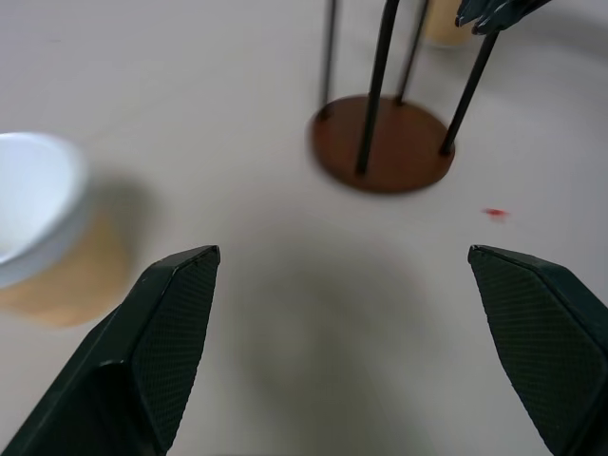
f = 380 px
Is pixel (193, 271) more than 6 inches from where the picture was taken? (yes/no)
no
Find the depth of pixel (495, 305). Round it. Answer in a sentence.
The depth is 4 inches.
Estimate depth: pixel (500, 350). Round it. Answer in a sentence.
It's 4 inches away.
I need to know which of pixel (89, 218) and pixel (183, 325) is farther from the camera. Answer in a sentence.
I think pixel (89, 218).
